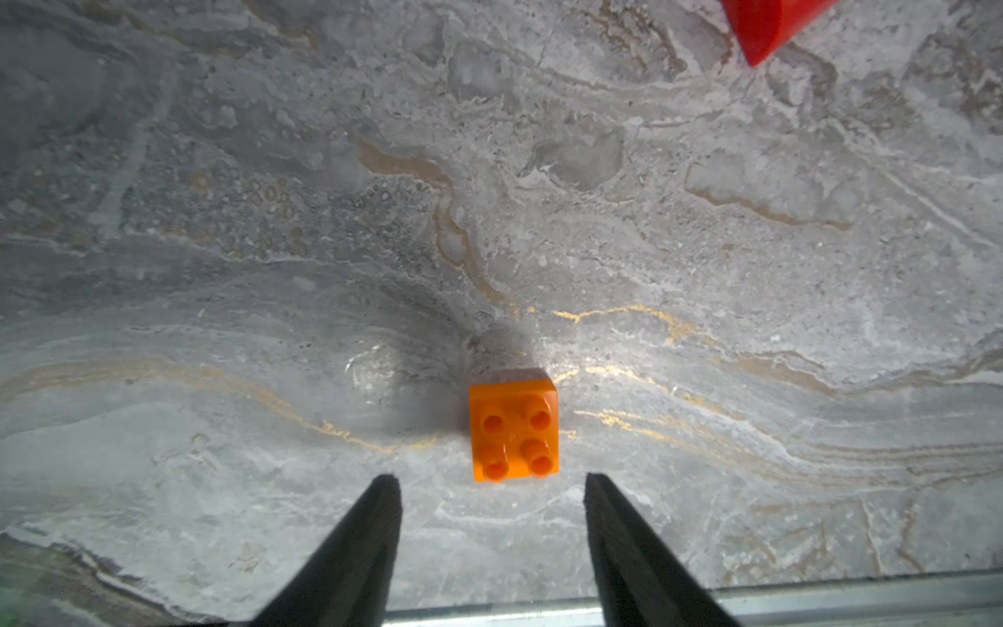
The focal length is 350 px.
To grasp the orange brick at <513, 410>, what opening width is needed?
3.1 centimeters
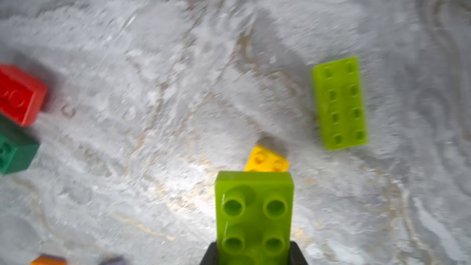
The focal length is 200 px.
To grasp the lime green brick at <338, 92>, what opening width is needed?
3.7 centimeters
